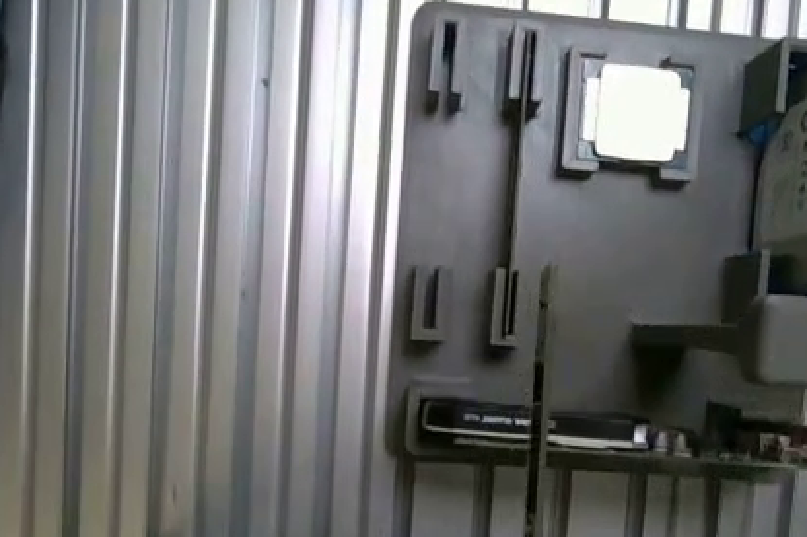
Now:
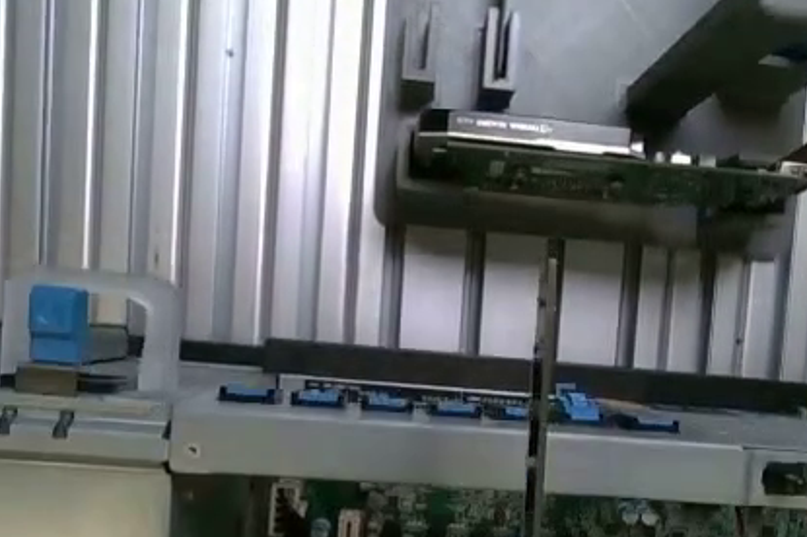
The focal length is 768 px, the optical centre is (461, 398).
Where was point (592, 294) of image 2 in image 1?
[597, 519]
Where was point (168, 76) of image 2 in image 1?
[185, 324]
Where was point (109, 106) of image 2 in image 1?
[129, 353]
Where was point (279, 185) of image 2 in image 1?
[292, 417]
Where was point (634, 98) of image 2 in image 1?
[640, 339]
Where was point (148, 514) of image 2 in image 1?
out of view
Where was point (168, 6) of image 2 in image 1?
[185, 257]
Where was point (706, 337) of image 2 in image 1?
out of view
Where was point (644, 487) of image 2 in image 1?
out of view
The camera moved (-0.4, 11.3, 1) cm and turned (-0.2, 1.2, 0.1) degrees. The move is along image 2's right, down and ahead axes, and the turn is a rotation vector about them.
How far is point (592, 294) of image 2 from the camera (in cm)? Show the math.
In image 1: (597, 519)
Lens distortion: small
With the camera's turn undone = (597, 519) rotated by (0.2, -1.2, -0.1) degrees = (581, 516)
Disparity in y = 516 - 294 = 222 px
Pixels from centre = 516 - 398 = 118 px
Depth = (focal length × move down - pixels from centre × move ahead) / disparity = (768 × 11.3 - 118 × 1) / 222 = (8678.4 - 118) / 222 = 8560.4 / 222 = 38.6 cm
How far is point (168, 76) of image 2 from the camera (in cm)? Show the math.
In image 1: (185, 324)
Lens distortion: small
With the camera's turn undone = (185, 324) rotated by (0.2, -1.2, -0.1) degrees = (166, 321)
Disparity in y = 321 - 76 = 245 px
Pixels from centre = 321 - 398 = -77 px
Depth = (focal length × move down - pixels from centre × move ahead) / disparity = (768 × 11.3 - (-77) × 1) / 245 = (8678.4 - (-77)) / 245 = 8755.4 / 245 = 35.7 cm
